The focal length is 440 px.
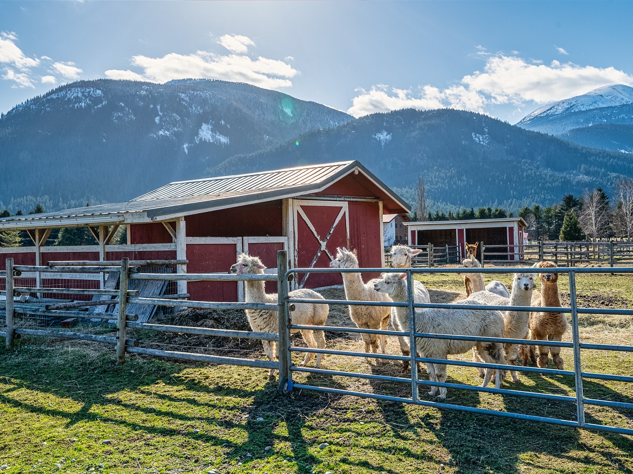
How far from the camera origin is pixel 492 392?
4.07m

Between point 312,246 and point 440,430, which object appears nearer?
point 440,430

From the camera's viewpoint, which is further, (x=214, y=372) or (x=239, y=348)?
(x=239, y=348)

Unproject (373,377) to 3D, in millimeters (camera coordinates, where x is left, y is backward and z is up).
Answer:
(-633, -4852, -1560)

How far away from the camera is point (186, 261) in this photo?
10.6 meters

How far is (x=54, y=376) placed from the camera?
21.2 feet

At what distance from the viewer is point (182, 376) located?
6328 mm

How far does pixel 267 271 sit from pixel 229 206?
7.87 ft

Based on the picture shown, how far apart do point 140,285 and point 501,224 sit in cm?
2957

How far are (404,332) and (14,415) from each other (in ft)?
14.8

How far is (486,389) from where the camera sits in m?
4.18

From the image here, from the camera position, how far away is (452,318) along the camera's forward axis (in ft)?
17.9

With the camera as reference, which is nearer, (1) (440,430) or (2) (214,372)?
(1) (440,430)

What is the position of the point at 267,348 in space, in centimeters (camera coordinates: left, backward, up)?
(71, -635, -163)

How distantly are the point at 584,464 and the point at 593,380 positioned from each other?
293cm

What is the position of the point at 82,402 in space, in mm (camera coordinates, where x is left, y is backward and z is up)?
(2849, -5332, -2027)

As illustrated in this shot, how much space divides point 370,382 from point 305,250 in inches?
333

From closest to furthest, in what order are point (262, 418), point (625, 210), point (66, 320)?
1. point (262, 418)
2. point (66, 320)
3. point (625, 210)

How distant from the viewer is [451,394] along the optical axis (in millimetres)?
5227

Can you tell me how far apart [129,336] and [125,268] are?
2.45 meters

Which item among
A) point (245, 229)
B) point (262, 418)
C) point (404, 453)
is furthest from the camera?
point (245, 229)

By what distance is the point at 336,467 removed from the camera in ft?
11.9

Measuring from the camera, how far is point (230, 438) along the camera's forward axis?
13.9 ft
